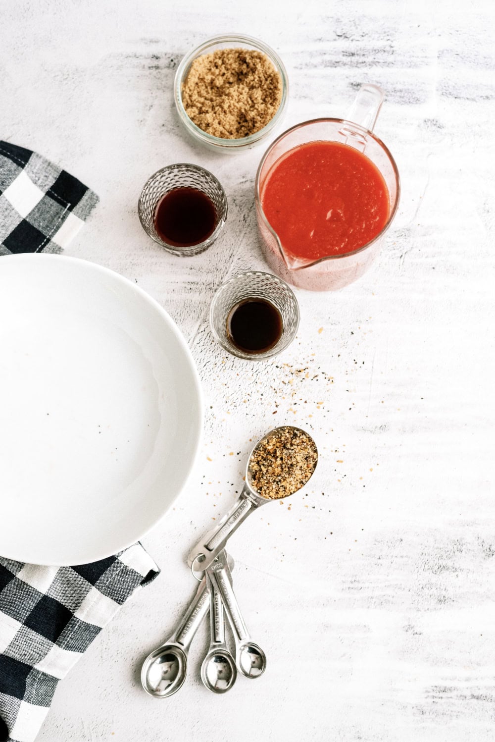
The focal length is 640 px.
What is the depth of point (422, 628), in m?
0.405
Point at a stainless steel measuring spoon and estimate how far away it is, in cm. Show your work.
Location: (241, 508)
Opposite edges: (192, 569), (305, 431)
Size in pixels = sqrt((305 - 192)^2 + (569 - 431)^2) = 178 px
True size ≈ 10.8 cm
Depth = focal length * true size / size in pixels = 640 * 10.8 / 178 = 38.8 cm
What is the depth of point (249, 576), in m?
0.399
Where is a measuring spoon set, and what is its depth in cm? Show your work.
Location: (219, 606)
Opposite edges: (170, 695), (272, 430)
Size in pixels = sqrt((272 - 170)^2 + (695 - 430)^2) = 284 px
True size ≈ 17.4 cm
Depth = focal length * true size / size in pixels = 640 * 17.4 / 284 = 39.2 cm
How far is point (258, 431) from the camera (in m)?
0.398
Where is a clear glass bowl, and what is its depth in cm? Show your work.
Location: (229, 44)
Opposite edges: (225, 151), (231, 35)
Size in pixels = sqrt((231 - 225)^2 + (151 - 35)^2) = 116 px
True size ≈ 6.9 cm
Depth = focal length * true size / size in pixels = 640 * 6.9 / 116 = 38.1 cm
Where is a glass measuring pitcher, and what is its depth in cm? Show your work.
Location: (363, 144)
Opposite edges: (302, 288), (362, 86)
Size in pixels = sqrt((362 - 302)^2 + (288 - 86)^2) = 211 px
True size ≈ 11.8 cm
Depth = focal length * true size / size in pixels = 640 * 11.8 / 211 = 35.8 cm
